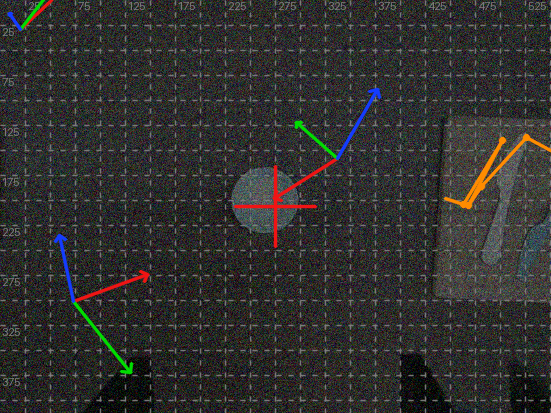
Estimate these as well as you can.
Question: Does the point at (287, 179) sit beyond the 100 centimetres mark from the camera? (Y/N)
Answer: N

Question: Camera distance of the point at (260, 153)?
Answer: 56.5 centimetres

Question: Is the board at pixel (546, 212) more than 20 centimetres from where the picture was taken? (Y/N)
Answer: Y

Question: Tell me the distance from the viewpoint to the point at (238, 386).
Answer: 58.9 centimetres

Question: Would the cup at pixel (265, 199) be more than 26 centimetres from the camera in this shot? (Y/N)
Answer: Y

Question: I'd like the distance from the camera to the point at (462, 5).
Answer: 52.6 centimetres

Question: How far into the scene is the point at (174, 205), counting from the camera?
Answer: 58.2 centimetres

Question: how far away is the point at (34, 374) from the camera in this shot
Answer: 61.8 centimetres

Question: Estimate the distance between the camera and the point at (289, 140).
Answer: 56.0 centimetres

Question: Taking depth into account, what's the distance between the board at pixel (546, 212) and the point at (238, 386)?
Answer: 47.5 centimetres

